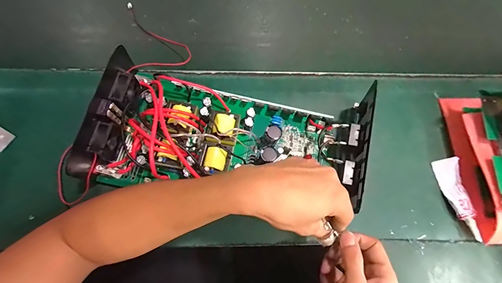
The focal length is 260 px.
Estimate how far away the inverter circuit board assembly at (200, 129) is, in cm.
37.5
